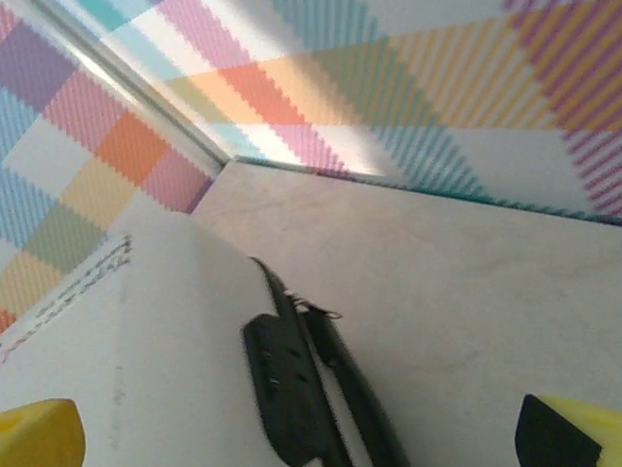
How far back from the lens is the black side handle seen at (280, 393)? Roughly is fine. -> 213 millimetres
How far do I shift left or right to line up with the black side handle seen at (280, 393)? Roughly is fine. -> 7 millimetres to the left
Suppose you drive the end effector forward by 30 millimetres. Would you still come up short of the shell seen at (151, 411)? -> yes
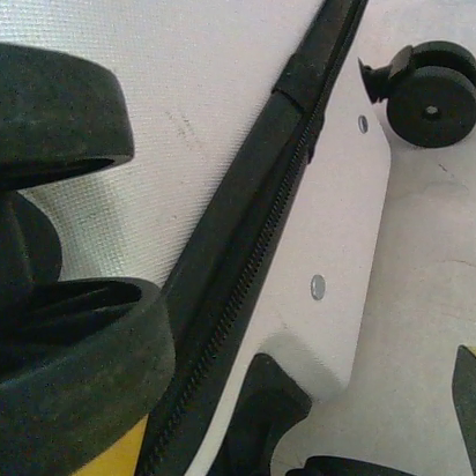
How far back from the lens is the luggage seen at (161, 37)? Roughly is fine. -> 133 millimetres
How far do I shift left or right to line up with the luggage seen at (161, 37)? Roughly is fine. -> 41 millimetres to the left
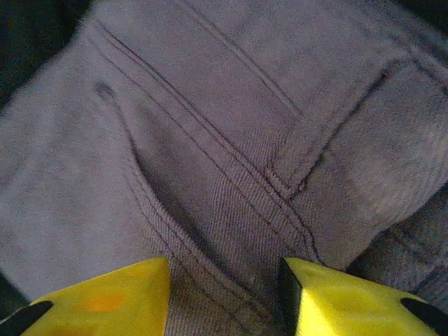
How far back from the lens is the ribbed cloth seen at (211, 126)? Roughly is fine. -> 105 millimetres
How far do I shift left or right to line up with the ribbed cloth seen at (211, 126)? Roughly is fine. -> 5 millimetres to the left
